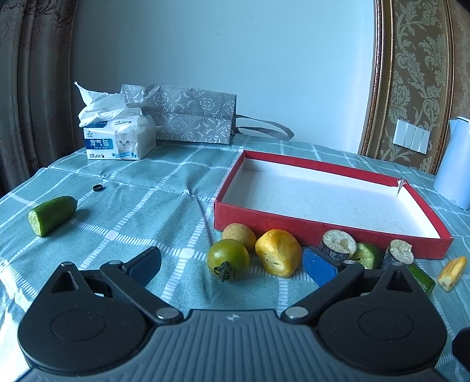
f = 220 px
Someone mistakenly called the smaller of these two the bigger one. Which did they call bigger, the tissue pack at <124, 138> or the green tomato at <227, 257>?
the green tomato

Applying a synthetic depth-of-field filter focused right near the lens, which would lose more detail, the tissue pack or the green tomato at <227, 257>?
the tissue pack

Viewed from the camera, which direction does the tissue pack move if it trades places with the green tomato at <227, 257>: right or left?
right

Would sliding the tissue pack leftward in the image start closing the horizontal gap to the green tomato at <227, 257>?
no

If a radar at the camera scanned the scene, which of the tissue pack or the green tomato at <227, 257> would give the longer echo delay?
the tissue pack

